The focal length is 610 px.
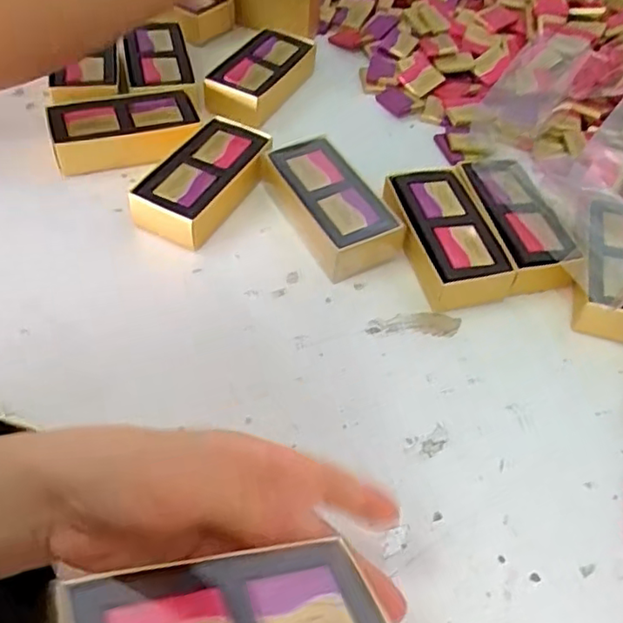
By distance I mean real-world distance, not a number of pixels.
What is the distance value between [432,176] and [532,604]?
0.30 m

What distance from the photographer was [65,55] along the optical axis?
0.45m

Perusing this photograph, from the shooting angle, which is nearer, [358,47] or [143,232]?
[143,232]

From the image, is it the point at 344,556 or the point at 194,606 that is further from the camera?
the point at 344,556

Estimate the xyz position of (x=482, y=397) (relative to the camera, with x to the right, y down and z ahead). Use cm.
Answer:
(10.7, 5.4, 38.5)

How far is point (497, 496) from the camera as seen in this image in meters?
0.34

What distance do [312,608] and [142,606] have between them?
2.44 inches

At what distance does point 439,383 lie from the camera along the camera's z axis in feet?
1.28

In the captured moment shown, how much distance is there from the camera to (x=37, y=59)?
44.0cm

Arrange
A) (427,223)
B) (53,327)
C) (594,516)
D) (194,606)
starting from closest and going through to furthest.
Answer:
(194,606)
(594,516)
(53,327)
(427,223)

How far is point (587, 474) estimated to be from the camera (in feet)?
1.17

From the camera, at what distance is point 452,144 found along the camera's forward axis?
540mm

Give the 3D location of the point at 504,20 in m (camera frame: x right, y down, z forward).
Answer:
(0.205, -0.310, 0.652)

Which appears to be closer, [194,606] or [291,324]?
[194,606]

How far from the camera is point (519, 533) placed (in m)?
0.33

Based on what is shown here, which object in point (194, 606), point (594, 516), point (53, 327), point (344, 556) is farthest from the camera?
point (53, 327)

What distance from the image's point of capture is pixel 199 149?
1.537 feet

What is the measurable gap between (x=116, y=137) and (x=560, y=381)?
36.4 cm

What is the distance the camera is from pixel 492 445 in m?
0.36

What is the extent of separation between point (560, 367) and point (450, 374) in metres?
0.08

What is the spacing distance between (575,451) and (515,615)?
0.11 m

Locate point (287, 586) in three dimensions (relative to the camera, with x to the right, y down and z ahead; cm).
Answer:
(-0.9, 10.2, 22.7)

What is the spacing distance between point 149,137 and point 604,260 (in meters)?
0.35
